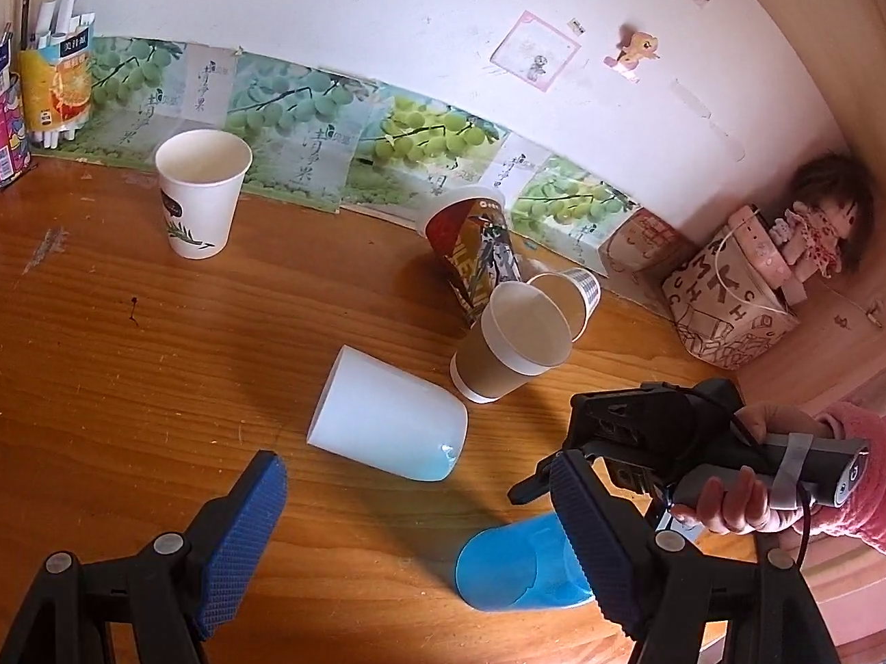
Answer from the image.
**Question:** Suppose the white plastic cup at column 384, row 418 is to be moved into the blue cup at column 517, row 566's column of the photo. Is the needed shift toward the left?
**Answer:** no

**Question:** If the camera image were flipped horizontally, on which side of the blue cup at column 517, row 566 would the white plastic cup at column 384, row 418 appear, right or left?
**Answer:** right

**Question:** From the viewpoint of someone facing the lens, which side is the white paper cup at column 202, row 168 on when compared to the printed cup at column 521, row 338, right or left?
**Answer:** right

**Question:** Which side of the white paper cup at column 202, row 168 needs a block so the printed cup at column 521, row 338 can't slide sideways into it, right or left, from the camera's view?
**Answer:** right

**Question:** If the picture were mirrored top-to-bottom, would the white plastic cup at column 384, row 418 then sit nearer the top edge than the white paper cup at column 202, row 168?
**Answer:** yes

